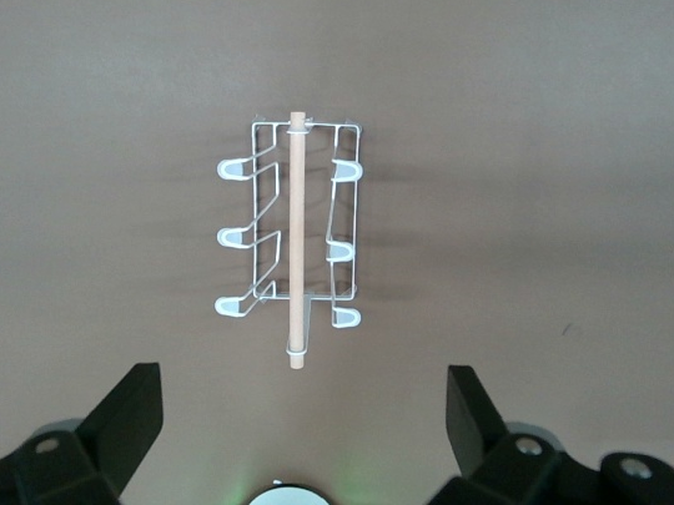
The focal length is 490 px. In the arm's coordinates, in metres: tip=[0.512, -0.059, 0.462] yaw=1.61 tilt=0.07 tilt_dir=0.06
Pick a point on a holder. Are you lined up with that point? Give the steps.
Holder: pixel (293, 225)
Where the gripper would land: (326, 203)
Offset right in the image ≈ -0.027 m
Offset up in the image ≈ 0.005 m (measured in the arm's xy plane; from this camera angle, the point appears below the landing spot)
Image right, in the arm's axes = (cos(yaw), sin(yaw)) = (cos(1.61), sin(1.61)) = (-0.039, 0.999)
Image up, in the arm's axes = (-sin(yaw), cos(yaw)) = (-0.999, -0.039)
Move = offset right × image right + offset up × image up = -0.027 × (-0.039, 0.999) + 0.005 × (-0.999, -0.039) = (-0.004, -0.027) m
Goal = tip + move = (0.512, -0.059) + (-0.004, -0.027) = (0.508, -0.086) m
Length of the move = √((-0.004)² + (-0.027)²) = 0.027 m
Lined up (within 0.02 m)? 0.027 ≥ 0.02, so no
